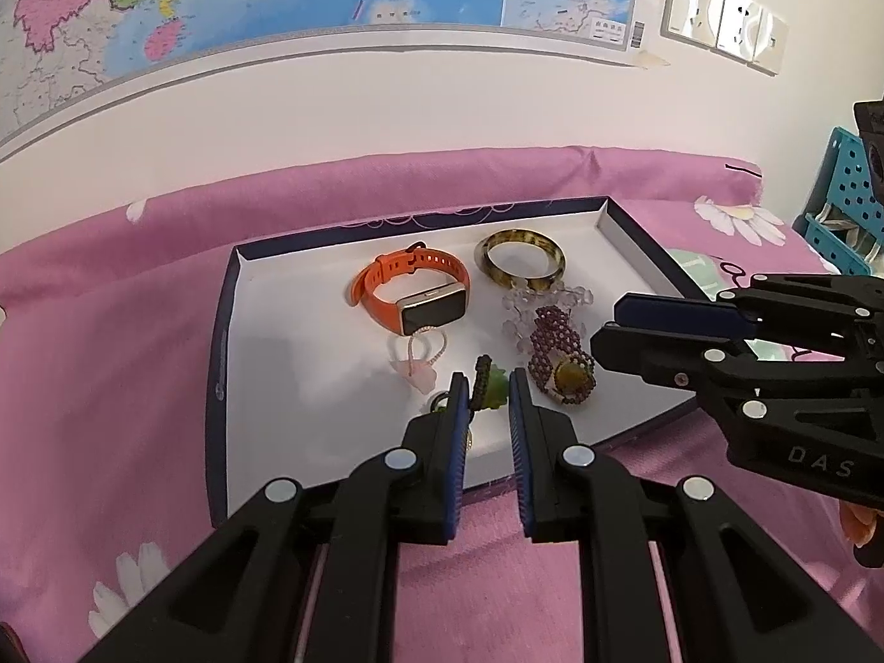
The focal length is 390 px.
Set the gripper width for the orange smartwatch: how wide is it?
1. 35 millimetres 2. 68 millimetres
2. 68 millimetres
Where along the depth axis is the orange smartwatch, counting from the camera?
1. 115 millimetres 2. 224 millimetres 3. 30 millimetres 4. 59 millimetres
2. 224 millimetres
